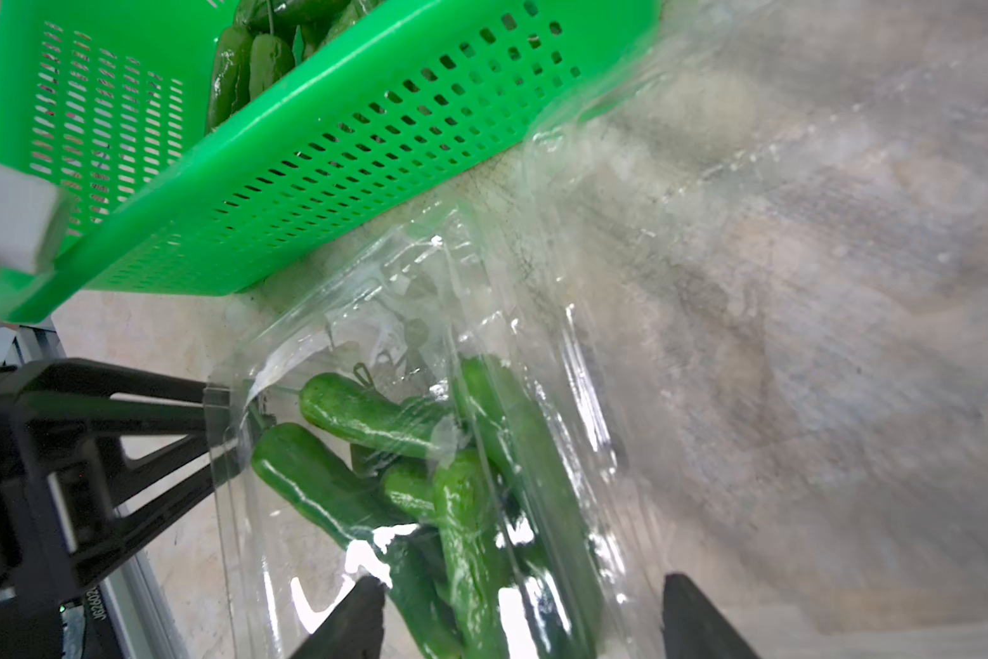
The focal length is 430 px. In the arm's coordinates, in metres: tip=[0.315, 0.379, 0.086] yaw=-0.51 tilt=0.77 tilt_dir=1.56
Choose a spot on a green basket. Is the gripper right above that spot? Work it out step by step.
Green basket: pixel (428, 88)
Going straight down, the gripper lands at: (605, 547)
Offset right in the image ≈ -0.038 m
Offset up in the image ≈ 0.144 m
Image right, in the arm's axes = (cos(yaw), sin(yaw)) = (cos(-0.51), sin(-0.51)) = (0.873, -0.488)
Image up, in the arm's axes = (-sin(yaw), cos(yaw)) = (0.488, 0.873)
Move = offset right × image right + offset up × image up = -0.038 × (0.873, -0.488) + 0.144 × (0.488, 0.873) = (0.037, 0.144) m
Goal = tip + move = (0.315, 0.379) + (0.037, 0.144) = (0.352, 0.523) m
Length of the move = √(0.037² + 0.144²) = 0.149 m
Lined up (within 0.02 m)? 0.149 ≥ 0.02, so no
